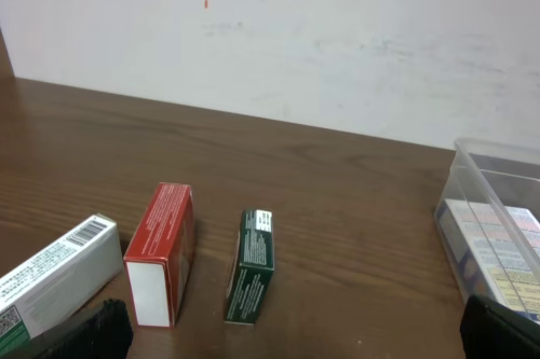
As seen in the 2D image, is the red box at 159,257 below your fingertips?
No.

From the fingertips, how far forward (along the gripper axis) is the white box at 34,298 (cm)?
9.6 centimeters ahead.

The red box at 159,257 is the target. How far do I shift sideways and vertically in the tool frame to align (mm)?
It's 81 millimeters to the left and 63 millimeters down.

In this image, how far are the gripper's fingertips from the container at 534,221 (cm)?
About 39.7 centimeters from the container at 534,221.

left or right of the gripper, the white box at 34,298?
My answer: left.

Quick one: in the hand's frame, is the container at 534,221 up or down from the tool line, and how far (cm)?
Move 12.6 centimeters down.

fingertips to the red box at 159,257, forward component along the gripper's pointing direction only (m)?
0.110 meters forward.

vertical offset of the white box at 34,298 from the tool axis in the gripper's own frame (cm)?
It's 8.4 centimeters down.

